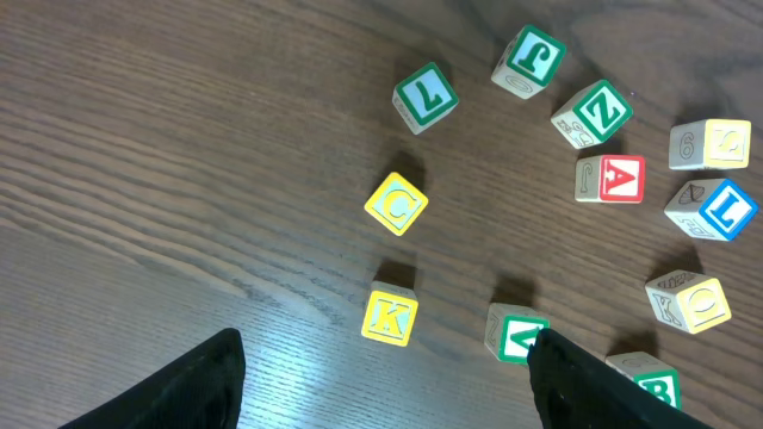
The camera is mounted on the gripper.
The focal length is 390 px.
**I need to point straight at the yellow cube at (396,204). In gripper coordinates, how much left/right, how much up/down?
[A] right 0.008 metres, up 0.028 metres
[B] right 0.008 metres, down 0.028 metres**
[B]

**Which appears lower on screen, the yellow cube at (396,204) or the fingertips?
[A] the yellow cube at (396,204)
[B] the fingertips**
[B]

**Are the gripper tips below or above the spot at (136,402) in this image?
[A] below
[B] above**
[B]

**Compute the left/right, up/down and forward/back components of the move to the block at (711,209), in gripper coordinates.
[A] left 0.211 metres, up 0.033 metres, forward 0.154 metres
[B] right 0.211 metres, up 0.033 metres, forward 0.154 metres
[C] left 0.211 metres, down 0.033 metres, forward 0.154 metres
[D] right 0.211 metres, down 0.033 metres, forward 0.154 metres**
[D]

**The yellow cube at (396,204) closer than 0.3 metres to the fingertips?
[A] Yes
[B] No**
[A]

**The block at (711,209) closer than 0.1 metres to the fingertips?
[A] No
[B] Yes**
[A]

